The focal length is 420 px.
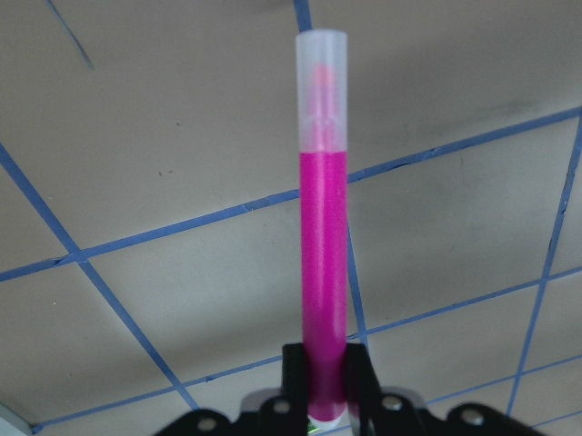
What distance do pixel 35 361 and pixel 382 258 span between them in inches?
15.31

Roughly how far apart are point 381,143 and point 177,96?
17.1 centimetres

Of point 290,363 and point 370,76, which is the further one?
point 370,76

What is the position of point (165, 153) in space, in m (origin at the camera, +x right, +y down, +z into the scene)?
(-0.103, -0.049, 0.331)

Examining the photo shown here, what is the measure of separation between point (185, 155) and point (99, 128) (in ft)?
0.21

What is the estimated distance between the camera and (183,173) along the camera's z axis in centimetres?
34.5

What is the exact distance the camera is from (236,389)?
554 millimetres

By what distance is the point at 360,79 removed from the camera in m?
0.33

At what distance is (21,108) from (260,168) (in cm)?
17.7

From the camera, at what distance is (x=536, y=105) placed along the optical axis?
1.212ft

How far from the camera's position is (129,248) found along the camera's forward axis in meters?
0.38

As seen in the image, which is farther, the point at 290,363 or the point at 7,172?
the point at 7,172

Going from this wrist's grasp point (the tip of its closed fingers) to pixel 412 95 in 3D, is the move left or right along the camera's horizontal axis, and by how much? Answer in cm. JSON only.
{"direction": "right", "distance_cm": 8.3}

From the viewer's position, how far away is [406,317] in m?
0.53

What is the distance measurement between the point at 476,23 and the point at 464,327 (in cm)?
39.7

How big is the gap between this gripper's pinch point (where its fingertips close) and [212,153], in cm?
22.5

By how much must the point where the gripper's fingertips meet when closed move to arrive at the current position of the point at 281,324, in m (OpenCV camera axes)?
(-0.028, 0.067, 0.329)

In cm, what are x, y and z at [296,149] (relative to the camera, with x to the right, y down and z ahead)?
(0.0, -5.5, 35.2)

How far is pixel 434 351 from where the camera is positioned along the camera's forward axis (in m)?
0.59

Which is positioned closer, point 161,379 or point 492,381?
point 161,379

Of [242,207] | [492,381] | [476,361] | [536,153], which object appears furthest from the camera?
[492,381]

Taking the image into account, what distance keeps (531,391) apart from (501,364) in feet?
0.47

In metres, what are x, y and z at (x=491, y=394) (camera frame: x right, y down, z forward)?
(0.329, 0.303, 0.707)

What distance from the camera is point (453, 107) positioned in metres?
0.35

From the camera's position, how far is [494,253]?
48.2 centimetres

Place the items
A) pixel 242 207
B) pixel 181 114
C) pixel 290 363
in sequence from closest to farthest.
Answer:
1. pixel 290 363
2. pixel 181 114
3. pixel 242 207

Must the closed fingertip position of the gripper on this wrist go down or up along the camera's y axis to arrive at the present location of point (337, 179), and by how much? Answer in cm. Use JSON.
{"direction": "up", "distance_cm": 7.2}
